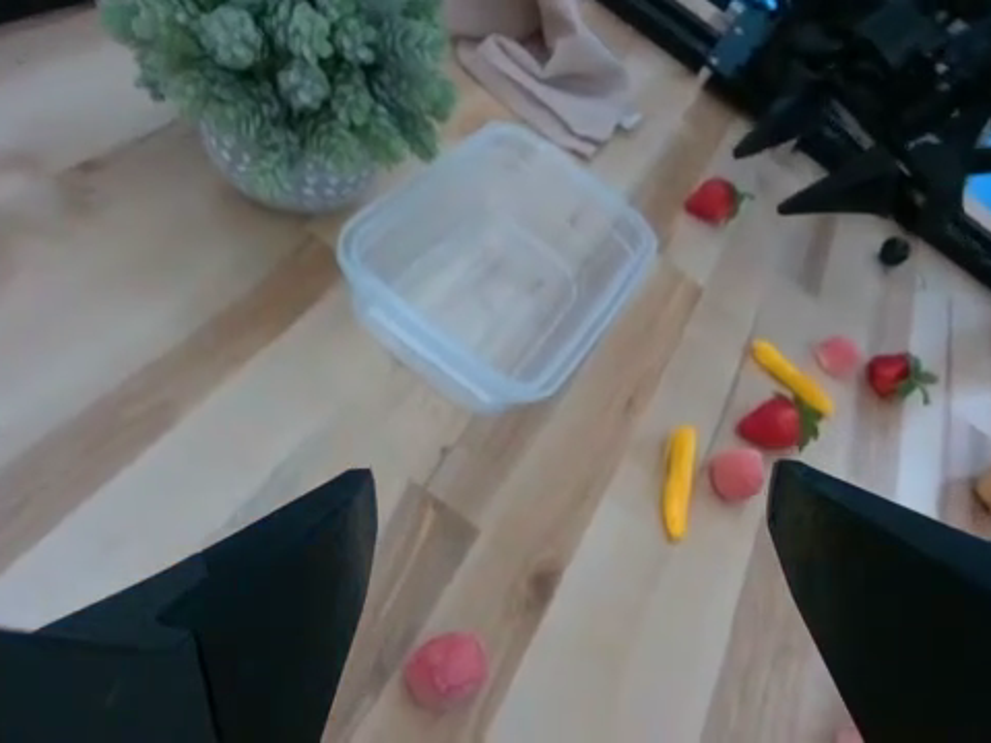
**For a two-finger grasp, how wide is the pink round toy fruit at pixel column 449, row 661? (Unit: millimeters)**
Approximately 31 millimeters

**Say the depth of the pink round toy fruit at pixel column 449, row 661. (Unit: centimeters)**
Approximately 24.8 centimeters

